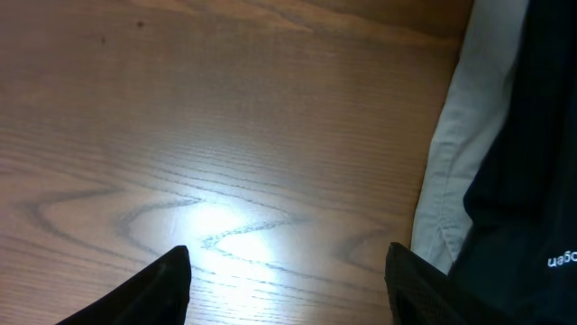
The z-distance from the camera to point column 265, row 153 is 0.293 m.
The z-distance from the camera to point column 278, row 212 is 0.303 m.
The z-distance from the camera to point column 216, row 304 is 0.322 m.
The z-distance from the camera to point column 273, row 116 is 0.286 m.
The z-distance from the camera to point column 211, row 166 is 0.296 m.
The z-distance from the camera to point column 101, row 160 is 0.296 m.
